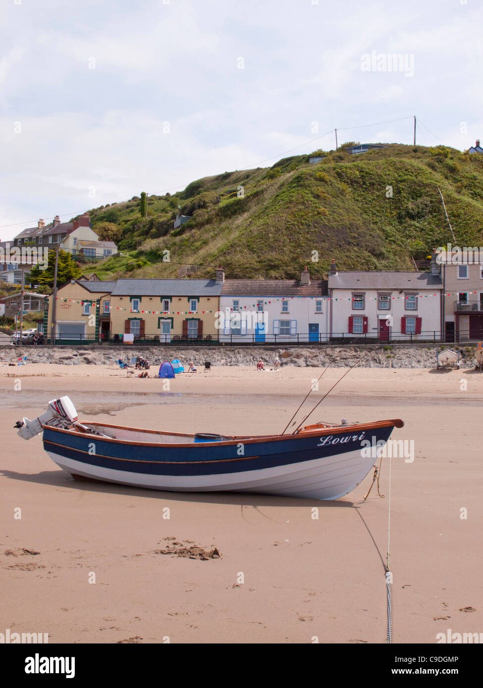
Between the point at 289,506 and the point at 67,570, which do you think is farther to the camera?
the point at 289,506

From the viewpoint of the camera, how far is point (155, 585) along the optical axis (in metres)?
5.65

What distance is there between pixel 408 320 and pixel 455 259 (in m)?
6.78

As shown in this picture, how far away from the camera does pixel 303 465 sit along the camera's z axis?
859 centimetres

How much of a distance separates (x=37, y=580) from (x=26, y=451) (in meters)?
7.44

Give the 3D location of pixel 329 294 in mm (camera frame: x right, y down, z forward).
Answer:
(7345, -4106, 43094)

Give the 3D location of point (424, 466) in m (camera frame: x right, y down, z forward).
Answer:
(3.88, 2.59, 10.95)

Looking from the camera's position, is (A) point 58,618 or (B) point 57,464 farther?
(B) point 57,464

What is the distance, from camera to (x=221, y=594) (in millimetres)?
5453

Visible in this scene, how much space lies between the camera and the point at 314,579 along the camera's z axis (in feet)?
19.2

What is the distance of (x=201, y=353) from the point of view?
39.8 meters

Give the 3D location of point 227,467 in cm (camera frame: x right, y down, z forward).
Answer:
(-24, 213, 889)

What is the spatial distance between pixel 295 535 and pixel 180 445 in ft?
8.75

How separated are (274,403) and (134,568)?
15.6m

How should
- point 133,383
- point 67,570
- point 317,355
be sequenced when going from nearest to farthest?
point 67,570 < point 133,383 < point 317,355

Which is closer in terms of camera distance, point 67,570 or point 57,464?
point 67,570

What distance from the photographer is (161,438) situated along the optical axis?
10.8m

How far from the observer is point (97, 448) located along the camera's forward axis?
9.70 metres

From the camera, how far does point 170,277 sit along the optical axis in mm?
69188

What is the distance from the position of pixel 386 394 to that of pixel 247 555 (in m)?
19.5

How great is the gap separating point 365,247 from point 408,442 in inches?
2322

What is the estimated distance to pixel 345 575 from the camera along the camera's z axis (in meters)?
6.00

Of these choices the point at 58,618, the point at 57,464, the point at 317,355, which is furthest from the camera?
the point at 317,355
